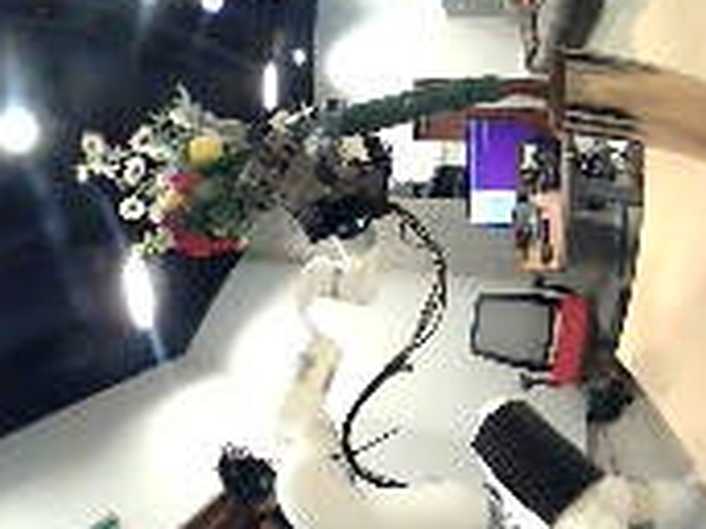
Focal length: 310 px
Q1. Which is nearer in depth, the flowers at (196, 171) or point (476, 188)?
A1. The flowers at (196, 171) is closer to the camera.

